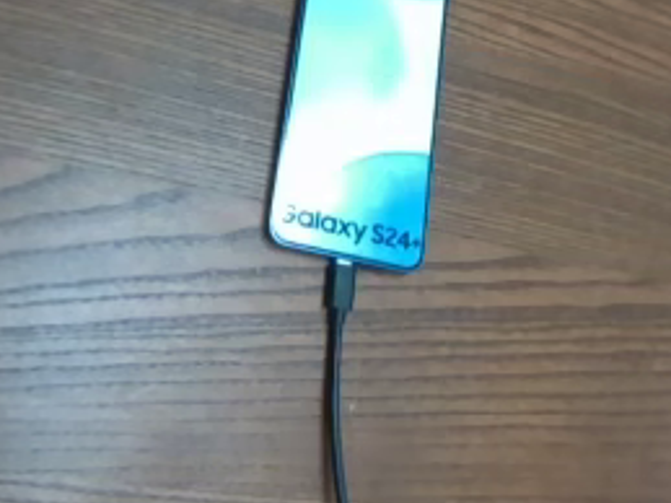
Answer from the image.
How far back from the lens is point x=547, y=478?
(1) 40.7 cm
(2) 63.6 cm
(1)
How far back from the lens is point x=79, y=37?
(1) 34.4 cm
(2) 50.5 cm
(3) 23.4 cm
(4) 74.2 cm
(1)
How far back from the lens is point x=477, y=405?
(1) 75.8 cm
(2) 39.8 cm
(2)
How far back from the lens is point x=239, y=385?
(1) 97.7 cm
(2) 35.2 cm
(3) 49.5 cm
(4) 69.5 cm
(2)
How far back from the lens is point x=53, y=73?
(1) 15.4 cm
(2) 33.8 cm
(2)
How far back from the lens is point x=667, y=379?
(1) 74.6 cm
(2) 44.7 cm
(2)
